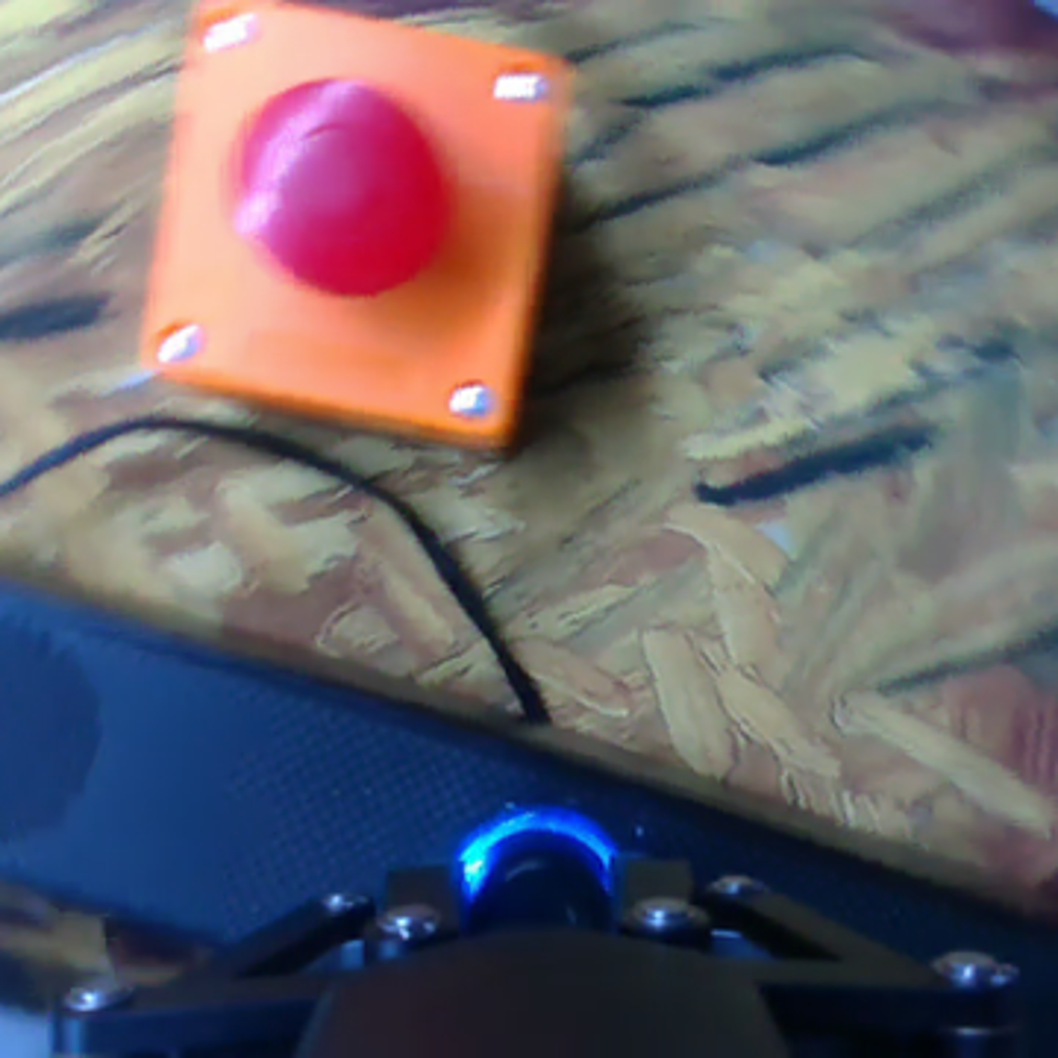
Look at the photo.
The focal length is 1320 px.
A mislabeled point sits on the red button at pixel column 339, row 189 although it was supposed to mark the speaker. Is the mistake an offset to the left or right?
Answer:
right
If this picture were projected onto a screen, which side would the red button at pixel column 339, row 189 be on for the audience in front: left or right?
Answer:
left
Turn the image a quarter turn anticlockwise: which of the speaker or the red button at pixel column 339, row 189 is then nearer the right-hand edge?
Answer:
the speaker
